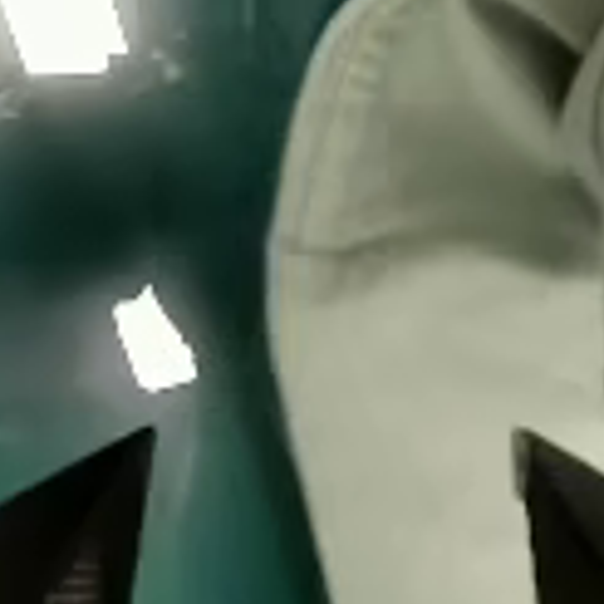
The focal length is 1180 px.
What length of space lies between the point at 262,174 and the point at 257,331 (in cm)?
2.7

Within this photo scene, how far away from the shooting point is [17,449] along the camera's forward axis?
203 mm

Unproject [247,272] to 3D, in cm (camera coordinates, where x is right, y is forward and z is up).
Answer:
(-0.9, 19.3, 0.5)

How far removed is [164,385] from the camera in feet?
0.655

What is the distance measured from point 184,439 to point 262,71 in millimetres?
64

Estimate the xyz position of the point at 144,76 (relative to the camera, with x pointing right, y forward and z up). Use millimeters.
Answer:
(-24, 180, 35)

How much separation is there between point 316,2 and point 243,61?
14 millimetres

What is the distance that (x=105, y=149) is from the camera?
0.184 metres

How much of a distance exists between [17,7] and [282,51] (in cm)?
4.0

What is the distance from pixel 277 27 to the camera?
0.587 ft

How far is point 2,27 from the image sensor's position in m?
0.177

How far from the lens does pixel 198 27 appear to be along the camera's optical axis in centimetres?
17.8

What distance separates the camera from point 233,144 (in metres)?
0.185

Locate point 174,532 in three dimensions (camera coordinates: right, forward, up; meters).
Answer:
(-0.022, 0.210, -0.041)

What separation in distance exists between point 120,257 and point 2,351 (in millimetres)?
25

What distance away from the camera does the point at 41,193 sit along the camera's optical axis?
0.186 metres

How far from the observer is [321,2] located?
0.178 meters
